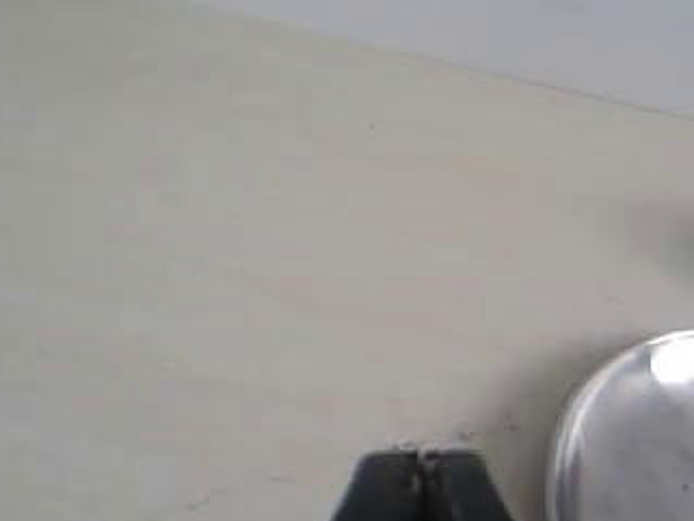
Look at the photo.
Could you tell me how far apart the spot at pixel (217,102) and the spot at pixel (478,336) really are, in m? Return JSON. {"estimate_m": 0.220}
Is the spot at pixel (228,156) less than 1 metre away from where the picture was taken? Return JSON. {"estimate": true}
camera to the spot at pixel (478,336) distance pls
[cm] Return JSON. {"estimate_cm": 44.8}
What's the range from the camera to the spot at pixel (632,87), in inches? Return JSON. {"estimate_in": 26.0}
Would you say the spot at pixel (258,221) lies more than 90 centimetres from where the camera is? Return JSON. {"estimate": false}
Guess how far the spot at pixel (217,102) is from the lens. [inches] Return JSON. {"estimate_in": 23.0}
